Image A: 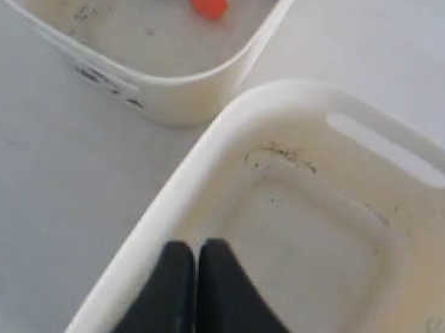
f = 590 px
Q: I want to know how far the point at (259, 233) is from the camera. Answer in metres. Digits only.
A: 0.449
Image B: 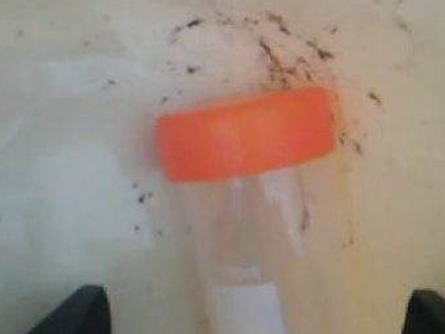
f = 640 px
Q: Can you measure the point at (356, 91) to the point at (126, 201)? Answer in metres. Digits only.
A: 0.051
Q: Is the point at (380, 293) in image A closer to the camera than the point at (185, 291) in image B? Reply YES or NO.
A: NO
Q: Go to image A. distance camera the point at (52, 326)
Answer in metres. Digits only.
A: 0.434
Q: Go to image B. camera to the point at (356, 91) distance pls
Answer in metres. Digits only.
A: 0.121
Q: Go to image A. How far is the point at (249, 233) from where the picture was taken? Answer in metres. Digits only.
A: 0.448
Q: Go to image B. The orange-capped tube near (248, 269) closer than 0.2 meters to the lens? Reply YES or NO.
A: YES
